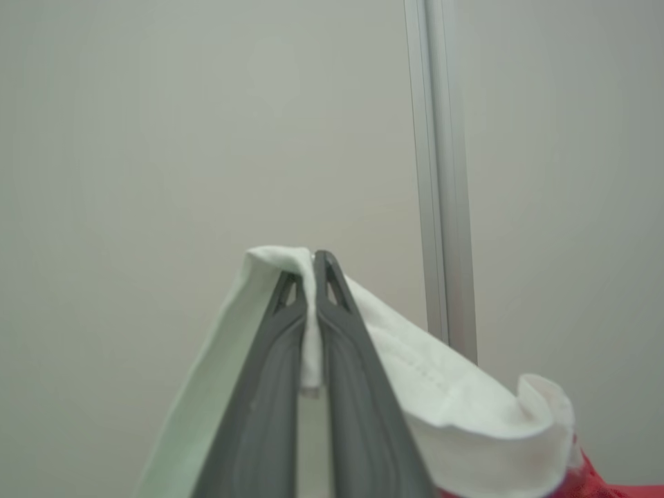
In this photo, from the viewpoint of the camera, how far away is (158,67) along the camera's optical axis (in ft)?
1.291

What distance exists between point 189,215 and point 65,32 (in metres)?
0.268

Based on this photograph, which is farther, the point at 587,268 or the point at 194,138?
the point at 587,268

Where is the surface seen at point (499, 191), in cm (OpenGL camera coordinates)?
(22.3, 7.8, -45.9)

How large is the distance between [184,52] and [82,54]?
0.119 m

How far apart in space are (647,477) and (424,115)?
624 mm

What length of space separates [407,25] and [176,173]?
14.16 inches

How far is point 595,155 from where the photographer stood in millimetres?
479

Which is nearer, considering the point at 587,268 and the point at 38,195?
the point at 38,195

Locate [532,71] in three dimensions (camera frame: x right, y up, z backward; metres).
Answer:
(0.278, 0.245, -0.464)

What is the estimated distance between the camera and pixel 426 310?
0.443 metres

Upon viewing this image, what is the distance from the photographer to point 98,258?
1.232 ft

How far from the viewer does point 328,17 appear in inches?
16.89

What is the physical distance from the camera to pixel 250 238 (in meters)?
0.407

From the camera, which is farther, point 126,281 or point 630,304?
point 630,304

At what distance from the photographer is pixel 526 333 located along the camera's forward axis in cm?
46.3

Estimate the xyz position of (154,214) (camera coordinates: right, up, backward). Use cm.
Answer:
(-20.8, 4.1, -38.9)

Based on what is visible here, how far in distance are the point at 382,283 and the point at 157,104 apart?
352 mm

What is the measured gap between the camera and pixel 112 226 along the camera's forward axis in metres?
0.379

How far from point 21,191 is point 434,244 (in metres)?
0.498

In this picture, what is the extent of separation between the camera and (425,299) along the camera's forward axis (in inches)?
17.46
